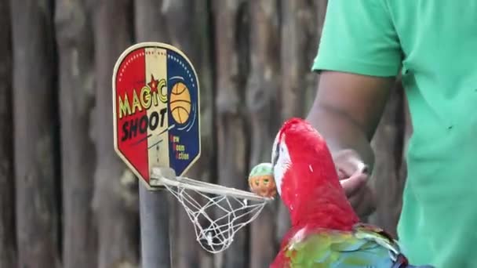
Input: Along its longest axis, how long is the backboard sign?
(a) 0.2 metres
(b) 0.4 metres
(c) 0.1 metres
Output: a
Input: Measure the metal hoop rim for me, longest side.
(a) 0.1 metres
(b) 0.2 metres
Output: b
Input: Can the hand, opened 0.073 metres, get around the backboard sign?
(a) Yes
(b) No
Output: b
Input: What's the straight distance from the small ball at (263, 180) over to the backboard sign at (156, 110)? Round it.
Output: 0.2 metres
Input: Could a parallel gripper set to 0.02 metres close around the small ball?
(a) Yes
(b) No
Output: b
